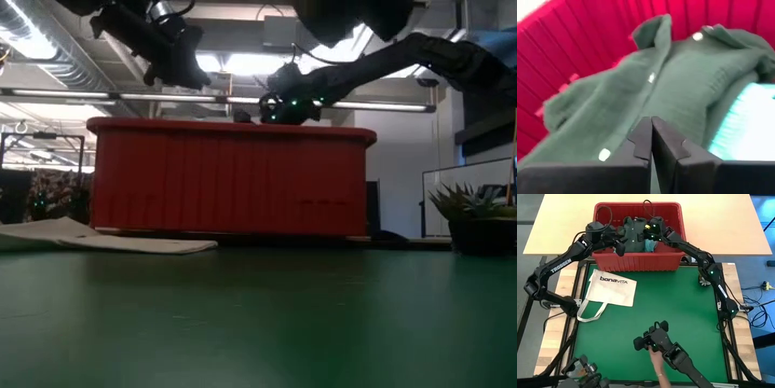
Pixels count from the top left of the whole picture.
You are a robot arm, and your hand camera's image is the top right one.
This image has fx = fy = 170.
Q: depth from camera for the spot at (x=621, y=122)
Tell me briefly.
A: 20.7 cm or so.
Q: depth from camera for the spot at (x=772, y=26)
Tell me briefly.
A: 23.0 cm or so.
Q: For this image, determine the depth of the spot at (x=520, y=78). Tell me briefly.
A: Roughly 28.4 cm.
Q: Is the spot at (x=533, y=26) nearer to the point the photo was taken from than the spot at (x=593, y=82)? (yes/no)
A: no
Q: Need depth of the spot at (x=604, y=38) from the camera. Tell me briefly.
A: About 41.3 cm from the camera.
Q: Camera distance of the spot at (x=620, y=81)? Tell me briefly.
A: The spot at (x=620, y=81) sits about 22.0 cm away.
